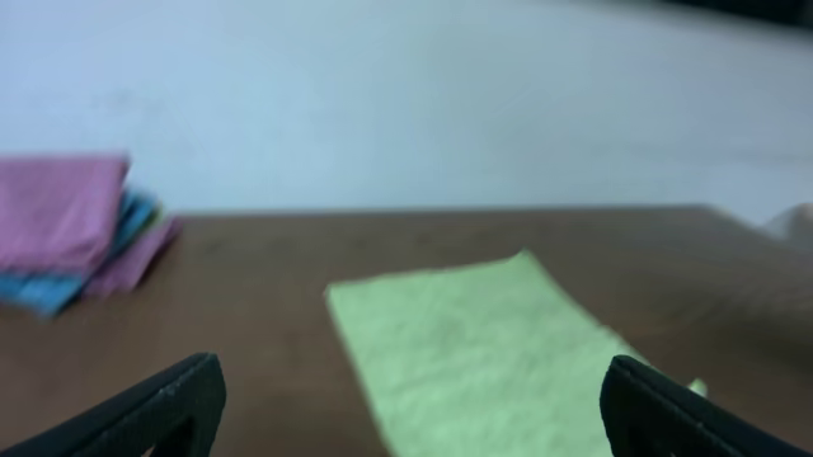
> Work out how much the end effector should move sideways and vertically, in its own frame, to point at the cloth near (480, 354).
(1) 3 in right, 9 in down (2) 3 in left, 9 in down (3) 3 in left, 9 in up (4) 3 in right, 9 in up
(1)
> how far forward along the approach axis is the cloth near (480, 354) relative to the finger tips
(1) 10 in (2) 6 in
(1)
